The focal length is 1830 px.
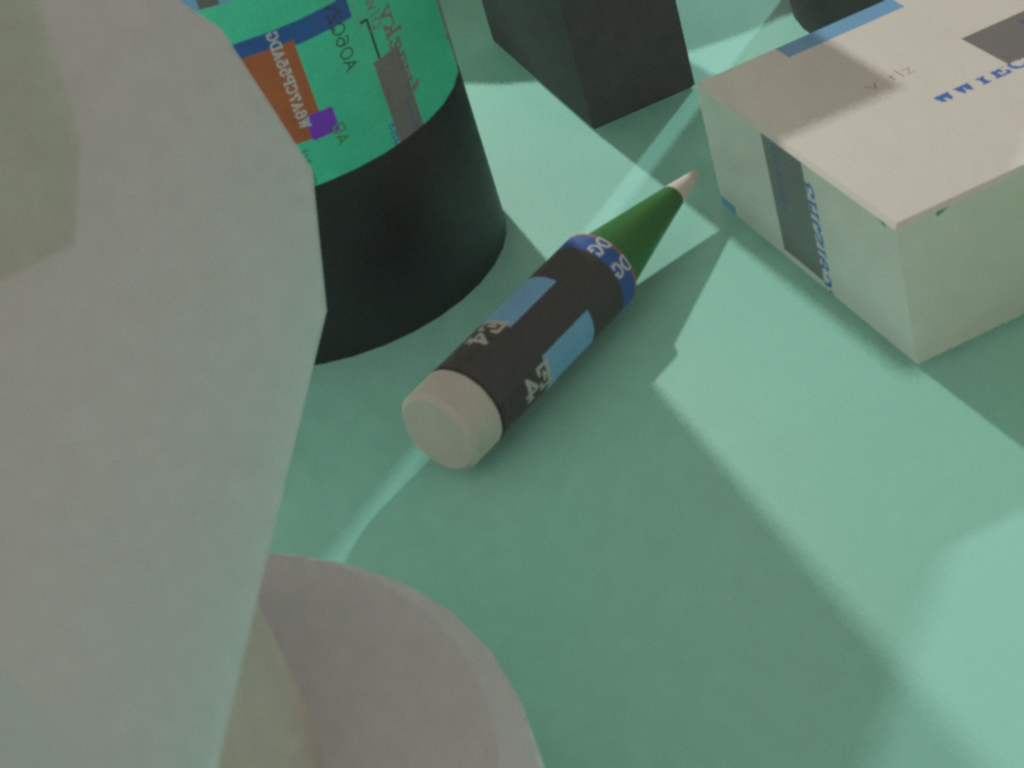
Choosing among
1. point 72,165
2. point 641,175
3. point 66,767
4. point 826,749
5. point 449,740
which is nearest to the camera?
point 66,767

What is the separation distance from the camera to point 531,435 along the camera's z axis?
342 millimetres

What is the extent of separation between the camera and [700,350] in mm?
349

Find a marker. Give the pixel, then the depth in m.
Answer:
(536, 333), 0.341 m

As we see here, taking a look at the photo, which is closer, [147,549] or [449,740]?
[147,549]

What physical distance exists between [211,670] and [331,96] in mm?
192

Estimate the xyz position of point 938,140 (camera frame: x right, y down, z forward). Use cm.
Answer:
(7.7, -4.4, 32.9)

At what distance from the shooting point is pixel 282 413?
0.213 m

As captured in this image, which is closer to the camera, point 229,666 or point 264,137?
point 229,666

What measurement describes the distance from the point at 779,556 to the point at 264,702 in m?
0.111

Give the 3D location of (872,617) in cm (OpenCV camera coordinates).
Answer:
(5.5, 3.6, 28.1)

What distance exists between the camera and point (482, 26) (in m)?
0.497

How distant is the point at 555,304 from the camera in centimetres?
34.6

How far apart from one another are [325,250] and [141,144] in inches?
6.78

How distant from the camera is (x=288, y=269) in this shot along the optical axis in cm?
21.6

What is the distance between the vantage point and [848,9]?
0.424m

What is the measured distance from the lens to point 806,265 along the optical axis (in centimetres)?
35.8

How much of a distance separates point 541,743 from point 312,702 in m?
0.046
